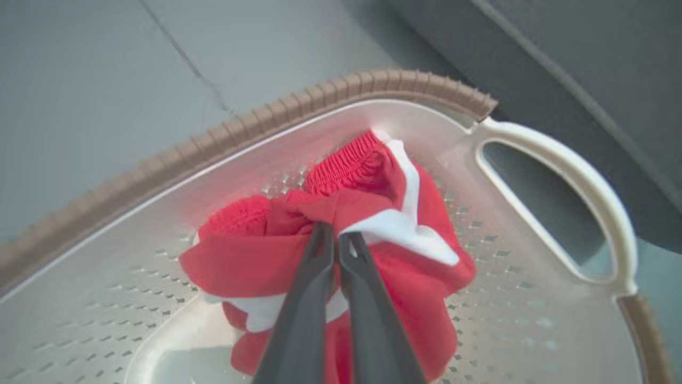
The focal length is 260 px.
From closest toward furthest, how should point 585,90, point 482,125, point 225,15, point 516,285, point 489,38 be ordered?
point 482,125, point 516,285, point 585,90, point 489,38, point 225,15

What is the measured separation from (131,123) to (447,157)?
329 mm

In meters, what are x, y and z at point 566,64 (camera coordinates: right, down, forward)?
(0.188, -0.117, 0.209)

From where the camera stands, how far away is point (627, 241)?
98 millimetres

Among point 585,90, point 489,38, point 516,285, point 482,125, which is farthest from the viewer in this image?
point 489,38

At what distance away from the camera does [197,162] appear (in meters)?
0.128

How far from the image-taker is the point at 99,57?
295 millimetres

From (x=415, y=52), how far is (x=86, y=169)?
15.82 inches

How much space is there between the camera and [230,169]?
136 millimetres

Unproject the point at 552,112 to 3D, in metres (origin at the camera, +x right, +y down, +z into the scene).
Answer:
(0.198, -0.086, 0.237)

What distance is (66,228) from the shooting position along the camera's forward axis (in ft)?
0.349

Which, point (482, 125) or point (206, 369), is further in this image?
point (206, 369)

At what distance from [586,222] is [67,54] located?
2.107 ft

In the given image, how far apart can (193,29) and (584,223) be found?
0.550 meters

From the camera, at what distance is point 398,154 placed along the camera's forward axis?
5.57 inches

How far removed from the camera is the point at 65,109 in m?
0.267

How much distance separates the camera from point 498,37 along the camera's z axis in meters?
0.233

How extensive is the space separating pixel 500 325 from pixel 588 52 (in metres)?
0.221

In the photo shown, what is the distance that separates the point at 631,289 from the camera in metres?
0.106

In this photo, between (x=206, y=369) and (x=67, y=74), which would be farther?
(x=67, y=74)

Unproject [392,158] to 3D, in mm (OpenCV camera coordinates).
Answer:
(28, -24, 141)

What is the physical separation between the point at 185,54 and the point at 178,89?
0.056 meters

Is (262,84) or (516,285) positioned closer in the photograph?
(516,285)
